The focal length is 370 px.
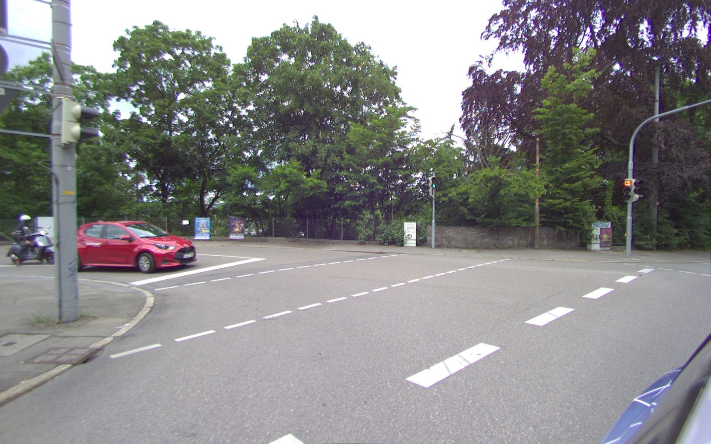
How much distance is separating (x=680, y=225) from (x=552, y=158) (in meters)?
8.72

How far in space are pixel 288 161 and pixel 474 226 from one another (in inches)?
383

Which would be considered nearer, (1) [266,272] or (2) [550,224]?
(1) [266,272]

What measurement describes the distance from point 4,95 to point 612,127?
25.5 metres

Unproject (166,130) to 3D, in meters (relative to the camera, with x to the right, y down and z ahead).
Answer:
(-11.07, -5.08, 22.08)

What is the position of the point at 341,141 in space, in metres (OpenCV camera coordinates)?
(-0.47, -3.84, 19.31)

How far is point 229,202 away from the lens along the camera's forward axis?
2034 cm

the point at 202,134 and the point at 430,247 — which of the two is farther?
the point at 202,134

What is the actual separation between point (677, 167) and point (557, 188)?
5.40m

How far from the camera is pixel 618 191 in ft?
73.6

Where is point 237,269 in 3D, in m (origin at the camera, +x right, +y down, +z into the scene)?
(-3.42, 1.49, 11.09)

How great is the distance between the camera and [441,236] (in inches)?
706

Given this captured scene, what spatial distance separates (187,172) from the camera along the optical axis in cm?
2241

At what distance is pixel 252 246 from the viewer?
1828 cm

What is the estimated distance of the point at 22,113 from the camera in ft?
70.1

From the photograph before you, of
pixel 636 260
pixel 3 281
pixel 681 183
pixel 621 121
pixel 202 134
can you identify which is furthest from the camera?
pixel 202 134

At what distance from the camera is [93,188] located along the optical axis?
22.3 m

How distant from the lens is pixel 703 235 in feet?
66.4

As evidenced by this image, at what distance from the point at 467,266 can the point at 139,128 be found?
70.6ft

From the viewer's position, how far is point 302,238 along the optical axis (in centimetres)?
1975

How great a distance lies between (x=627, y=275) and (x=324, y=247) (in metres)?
11.7

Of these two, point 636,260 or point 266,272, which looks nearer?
point 266,272

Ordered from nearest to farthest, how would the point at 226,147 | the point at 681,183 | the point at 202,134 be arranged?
1. the point at 681,183
2. the point at 202,134
3. the point at 226,147
